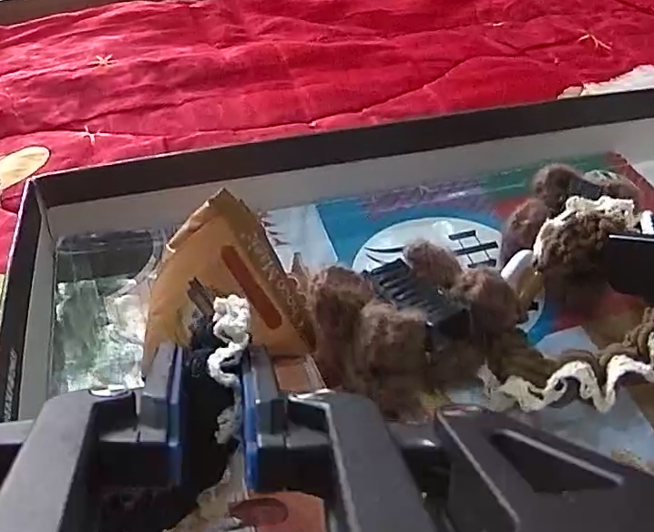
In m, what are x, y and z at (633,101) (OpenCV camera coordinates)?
(0.153, -0.075, 0.303)

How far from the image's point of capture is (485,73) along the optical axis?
40.1cm

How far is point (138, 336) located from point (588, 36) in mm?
381

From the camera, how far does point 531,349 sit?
202 mm

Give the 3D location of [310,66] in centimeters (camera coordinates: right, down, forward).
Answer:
(-0.9, -12.2, 40.3)

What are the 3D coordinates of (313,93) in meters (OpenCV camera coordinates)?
(-0.006, -0.097, 0.374)

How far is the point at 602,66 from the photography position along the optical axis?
40.9 centimetres

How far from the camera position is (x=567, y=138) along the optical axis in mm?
299

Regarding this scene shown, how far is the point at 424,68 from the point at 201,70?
13.7 centimetres

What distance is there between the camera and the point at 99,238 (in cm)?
25.5

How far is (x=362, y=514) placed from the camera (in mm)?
72

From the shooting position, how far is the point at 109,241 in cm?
25.5

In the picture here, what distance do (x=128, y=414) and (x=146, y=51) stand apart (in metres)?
0.366

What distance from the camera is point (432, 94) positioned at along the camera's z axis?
373 millimetres

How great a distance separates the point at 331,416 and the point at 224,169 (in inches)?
7.03

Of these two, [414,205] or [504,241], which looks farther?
[414,205]

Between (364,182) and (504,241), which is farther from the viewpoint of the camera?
(364,182)

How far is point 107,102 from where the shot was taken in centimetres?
37.0

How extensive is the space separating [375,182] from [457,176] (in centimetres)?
3.8

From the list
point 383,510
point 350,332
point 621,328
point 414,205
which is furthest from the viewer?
point 414,205

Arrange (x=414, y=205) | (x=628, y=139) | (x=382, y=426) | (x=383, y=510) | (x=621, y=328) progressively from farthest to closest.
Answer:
1. (x=628, y=139)
2. (x=414, y=205)
3. (x=621, y=328)
4. (x=382, y=426)
5. (x=383, y=510)

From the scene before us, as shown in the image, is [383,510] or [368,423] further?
[368,423]

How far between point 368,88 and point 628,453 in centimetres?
25.8
